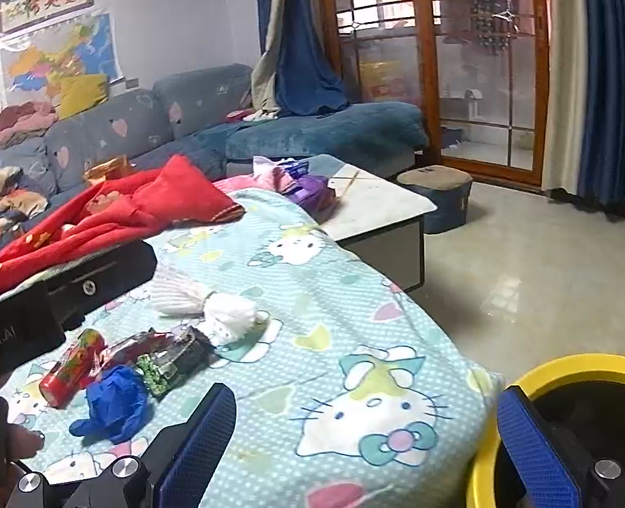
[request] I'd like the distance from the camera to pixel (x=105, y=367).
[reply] 12.4 in.
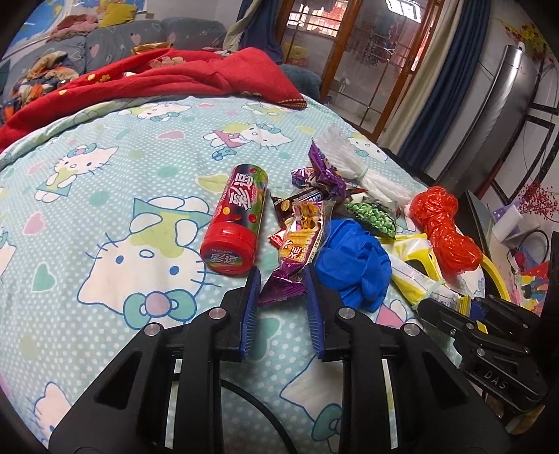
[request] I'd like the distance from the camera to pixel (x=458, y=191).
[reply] 51.4 in.
